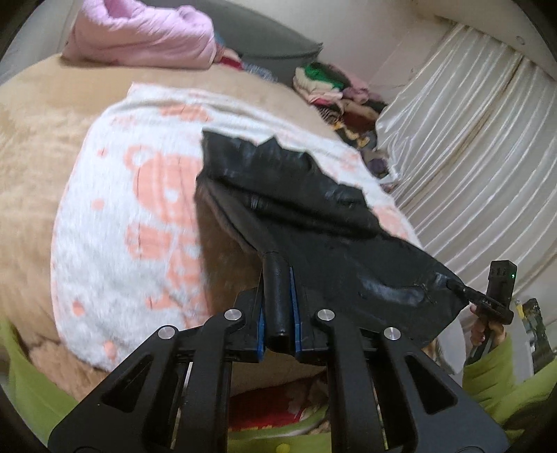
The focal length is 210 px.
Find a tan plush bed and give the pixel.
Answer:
[41, 146]

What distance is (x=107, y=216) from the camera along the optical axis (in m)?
0.198

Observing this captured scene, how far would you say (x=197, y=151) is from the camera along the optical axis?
383 millimetres

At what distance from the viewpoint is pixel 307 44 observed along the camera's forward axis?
1616mm

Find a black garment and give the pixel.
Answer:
(295,195)

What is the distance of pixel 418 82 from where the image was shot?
1.416m

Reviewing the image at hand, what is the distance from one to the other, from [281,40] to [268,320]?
234.1cm

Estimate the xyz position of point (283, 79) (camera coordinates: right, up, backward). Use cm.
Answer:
(5.0, 141.2, -176.9)

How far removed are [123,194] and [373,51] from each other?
290.4 cm

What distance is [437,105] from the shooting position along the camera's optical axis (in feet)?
4.322

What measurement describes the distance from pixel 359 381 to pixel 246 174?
1.089 feet

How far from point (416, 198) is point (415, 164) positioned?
309 mm

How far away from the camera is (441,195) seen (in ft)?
4.487

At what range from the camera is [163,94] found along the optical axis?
46.5 cm

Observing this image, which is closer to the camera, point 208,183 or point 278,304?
point 278,304

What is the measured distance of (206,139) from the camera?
380 millimetres

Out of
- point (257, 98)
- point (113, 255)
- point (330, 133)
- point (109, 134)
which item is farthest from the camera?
point (330, 133)

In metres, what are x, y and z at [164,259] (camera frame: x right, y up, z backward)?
(-0.131, -0.042, -0.217)

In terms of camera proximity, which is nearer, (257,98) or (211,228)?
(211,228)
